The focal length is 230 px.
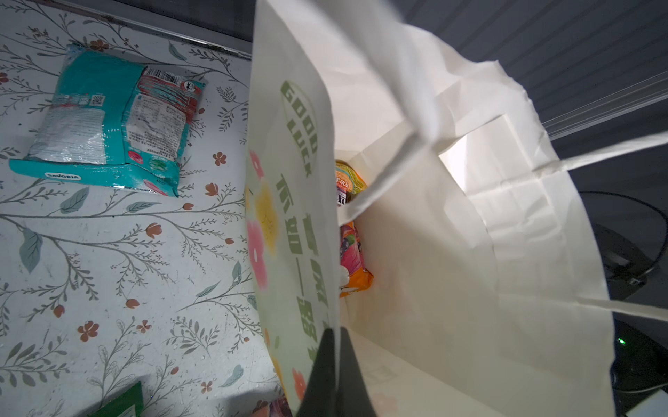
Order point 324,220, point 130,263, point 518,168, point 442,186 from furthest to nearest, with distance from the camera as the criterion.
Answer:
point 130,263 > point 442,186 > point 518,168 > point 324,220

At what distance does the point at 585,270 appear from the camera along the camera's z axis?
135 millimetres

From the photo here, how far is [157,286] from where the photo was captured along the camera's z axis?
26.1 cm

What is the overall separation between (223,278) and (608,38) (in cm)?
66.6

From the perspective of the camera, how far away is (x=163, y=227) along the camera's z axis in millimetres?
272

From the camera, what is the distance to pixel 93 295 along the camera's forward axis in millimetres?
240

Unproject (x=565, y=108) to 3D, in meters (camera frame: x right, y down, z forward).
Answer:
(0.555, -0.224, 0.560)

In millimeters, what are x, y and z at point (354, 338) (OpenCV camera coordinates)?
(23, 143, 276)

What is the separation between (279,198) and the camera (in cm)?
11.7

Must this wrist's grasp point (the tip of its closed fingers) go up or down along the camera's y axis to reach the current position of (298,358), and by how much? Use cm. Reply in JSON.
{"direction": "down", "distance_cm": 2.4}

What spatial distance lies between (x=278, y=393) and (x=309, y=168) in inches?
12.33

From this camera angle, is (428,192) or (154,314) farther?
(154,314)

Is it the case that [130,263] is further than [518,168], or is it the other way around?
[130,263]

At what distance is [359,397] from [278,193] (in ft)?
0.277

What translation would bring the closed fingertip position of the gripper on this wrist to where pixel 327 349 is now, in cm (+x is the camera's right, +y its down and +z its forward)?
(-0.2, -0.6, -1.5)

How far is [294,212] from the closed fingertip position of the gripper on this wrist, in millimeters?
53

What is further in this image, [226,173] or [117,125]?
[226,173]

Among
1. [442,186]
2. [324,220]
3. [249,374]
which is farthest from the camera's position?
[249,374]

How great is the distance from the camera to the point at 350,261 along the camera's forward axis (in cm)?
25.8

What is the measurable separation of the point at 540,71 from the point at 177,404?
730 mm

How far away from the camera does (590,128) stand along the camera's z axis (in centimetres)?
55.9

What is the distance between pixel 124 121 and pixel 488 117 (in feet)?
1.047

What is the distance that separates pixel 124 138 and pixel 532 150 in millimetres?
343

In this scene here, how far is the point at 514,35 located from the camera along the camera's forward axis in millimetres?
365

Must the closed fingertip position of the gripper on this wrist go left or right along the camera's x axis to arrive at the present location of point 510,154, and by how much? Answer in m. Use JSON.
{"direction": "right", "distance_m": 0.102}

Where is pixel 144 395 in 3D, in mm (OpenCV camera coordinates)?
(-198, 182, 243)

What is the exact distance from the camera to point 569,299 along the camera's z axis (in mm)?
141
